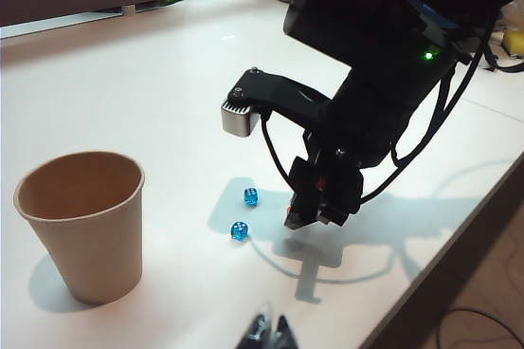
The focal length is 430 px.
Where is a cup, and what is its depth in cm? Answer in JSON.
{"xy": [79, 201], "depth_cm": 31.6}
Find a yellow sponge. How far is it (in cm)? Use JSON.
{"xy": [523, 45], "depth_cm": 83.5}
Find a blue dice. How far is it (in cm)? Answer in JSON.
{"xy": [239, 230], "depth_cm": 37.7}
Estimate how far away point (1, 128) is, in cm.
48.1
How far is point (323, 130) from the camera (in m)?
0.316
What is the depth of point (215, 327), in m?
0.310
